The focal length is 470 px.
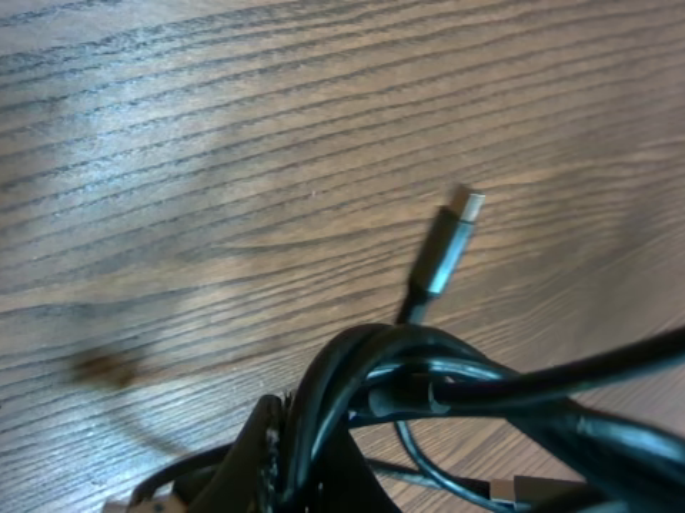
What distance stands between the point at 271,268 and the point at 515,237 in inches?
6.41

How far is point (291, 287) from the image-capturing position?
20.4 cm

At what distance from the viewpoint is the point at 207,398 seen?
0.629ft

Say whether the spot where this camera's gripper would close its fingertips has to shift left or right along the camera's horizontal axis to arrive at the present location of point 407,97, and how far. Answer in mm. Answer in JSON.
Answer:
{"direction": "right", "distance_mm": 39}

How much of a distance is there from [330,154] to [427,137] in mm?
57

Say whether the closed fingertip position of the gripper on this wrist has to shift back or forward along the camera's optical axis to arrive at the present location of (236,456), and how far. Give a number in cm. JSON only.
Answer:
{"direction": "back", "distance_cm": 2.9}

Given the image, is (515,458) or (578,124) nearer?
(578,124)

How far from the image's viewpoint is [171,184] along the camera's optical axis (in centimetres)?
16.6

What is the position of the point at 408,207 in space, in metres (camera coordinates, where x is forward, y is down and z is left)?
(0.234, -0.024, -0.032)

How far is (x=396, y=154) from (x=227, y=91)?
8.6 cm

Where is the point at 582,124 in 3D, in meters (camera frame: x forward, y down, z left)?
(0.302, -0.083, -0.150)

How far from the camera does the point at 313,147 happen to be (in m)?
0.196

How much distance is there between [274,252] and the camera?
19.6 centimetres

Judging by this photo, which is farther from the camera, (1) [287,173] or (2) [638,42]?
(2) [638,42]

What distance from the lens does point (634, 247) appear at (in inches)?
14.74

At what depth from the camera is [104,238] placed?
0.156m

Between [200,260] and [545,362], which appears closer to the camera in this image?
[200,260]

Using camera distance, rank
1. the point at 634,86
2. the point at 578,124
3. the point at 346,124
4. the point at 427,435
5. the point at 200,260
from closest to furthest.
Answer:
1. the point at 200,260
2. the point at 346,124
3. the point at 427,435
4. the point at 578,124
5. the point at 634,86

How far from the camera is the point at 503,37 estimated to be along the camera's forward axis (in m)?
0.247

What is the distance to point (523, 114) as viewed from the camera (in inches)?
10.57

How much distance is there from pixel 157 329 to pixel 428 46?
0.574ft

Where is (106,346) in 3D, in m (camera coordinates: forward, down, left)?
(0.164, 0.033, 0.087)

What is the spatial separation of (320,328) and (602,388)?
29.6 cm

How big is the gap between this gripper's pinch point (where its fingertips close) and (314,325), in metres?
0.121

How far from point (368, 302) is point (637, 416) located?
359mm

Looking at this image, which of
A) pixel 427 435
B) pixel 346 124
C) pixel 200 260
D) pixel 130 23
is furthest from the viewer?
pixel 427 435

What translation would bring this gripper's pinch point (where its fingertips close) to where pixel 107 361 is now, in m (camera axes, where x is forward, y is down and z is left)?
(0.070, 0.005, 0.078)
